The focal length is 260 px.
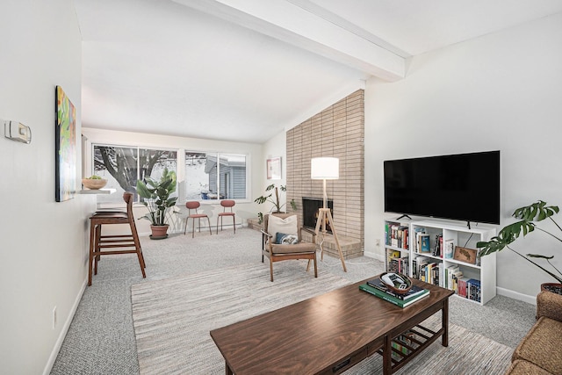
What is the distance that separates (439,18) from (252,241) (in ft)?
14.5

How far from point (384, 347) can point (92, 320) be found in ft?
7.73

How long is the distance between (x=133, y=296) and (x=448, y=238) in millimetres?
3439

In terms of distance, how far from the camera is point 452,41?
305 centimetres

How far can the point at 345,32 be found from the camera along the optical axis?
9.62 feet

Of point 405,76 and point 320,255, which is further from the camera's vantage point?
point 320,255

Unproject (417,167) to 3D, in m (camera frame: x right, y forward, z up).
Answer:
(1.69, 3.26, 0.25)

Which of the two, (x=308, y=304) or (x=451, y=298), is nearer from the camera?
(x=308, y=304)

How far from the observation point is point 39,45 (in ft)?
5.15

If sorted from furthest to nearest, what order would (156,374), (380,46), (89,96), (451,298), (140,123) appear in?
(140,123) → (89,96) → (380,46) → (451,298) → (156,374)

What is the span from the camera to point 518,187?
8.69 feet

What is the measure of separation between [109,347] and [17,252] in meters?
1.09

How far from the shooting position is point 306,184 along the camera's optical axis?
5461 millimetres

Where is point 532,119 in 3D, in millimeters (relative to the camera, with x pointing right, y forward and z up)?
(2438, 2555, 655)

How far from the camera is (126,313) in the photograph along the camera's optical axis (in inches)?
94.7

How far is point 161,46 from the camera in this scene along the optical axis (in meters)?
3.13

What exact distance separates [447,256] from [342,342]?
7.06 ft

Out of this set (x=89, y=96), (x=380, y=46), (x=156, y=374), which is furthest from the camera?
(x=89, y=96)

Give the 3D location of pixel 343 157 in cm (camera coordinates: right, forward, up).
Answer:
(109, 456, 52)

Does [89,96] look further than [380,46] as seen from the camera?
Yes

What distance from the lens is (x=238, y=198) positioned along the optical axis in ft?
23.7

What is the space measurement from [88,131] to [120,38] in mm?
3354

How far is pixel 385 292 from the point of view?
1.86m
